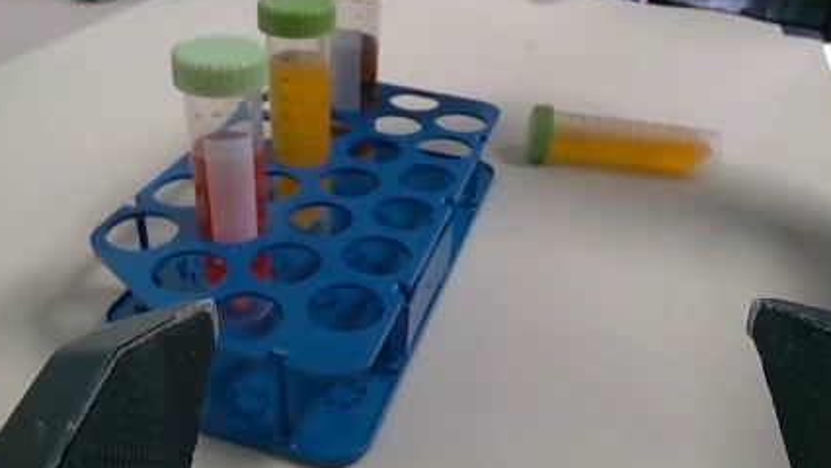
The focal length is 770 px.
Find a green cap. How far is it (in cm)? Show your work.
Pixel: (221, 67)
Opposite edges: (172, 67), (268, 67)
Size in the image = 268 - 172 = 96 px
Actual size ~ 3.3 cm
Depth = focal length * actual size / size in the image = 770 * 3.3 / 96 = 26.5 cm
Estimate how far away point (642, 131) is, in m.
0.470
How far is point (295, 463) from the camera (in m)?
0.269
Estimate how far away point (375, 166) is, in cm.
36.4
